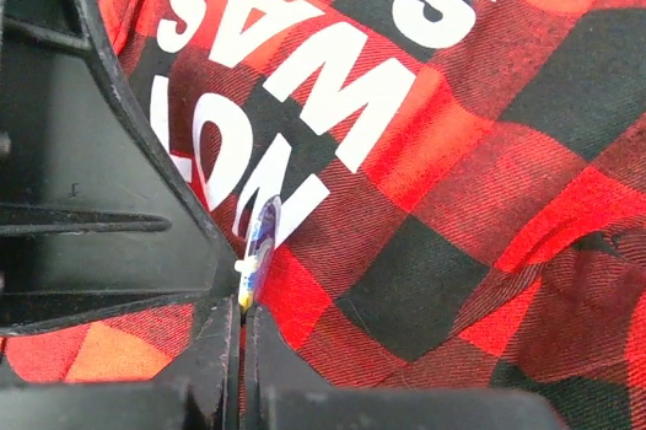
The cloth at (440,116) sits 89 millimeters from the gripper's fingertips.
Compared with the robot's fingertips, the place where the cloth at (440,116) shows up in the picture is higher.
